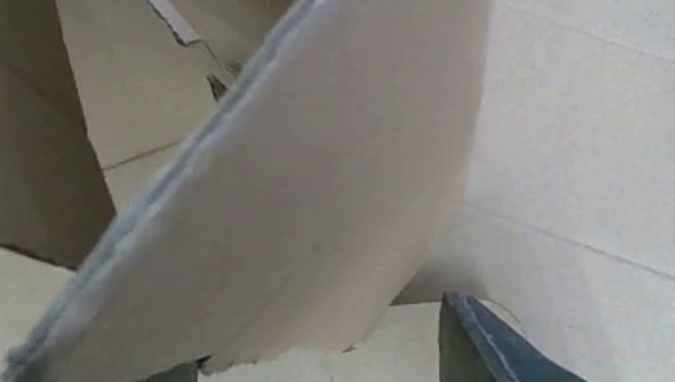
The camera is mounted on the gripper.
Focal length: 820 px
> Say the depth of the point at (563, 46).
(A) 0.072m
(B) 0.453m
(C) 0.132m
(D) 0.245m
D
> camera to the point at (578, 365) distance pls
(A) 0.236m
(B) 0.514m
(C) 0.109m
A
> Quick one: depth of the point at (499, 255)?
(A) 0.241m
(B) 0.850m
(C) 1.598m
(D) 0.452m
A
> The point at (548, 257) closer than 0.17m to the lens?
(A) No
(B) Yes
A
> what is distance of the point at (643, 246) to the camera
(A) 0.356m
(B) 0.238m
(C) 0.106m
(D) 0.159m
B
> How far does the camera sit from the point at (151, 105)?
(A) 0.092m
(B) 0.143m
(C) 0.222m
C
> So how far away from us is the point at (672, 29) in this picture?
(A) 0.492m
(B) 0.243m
B
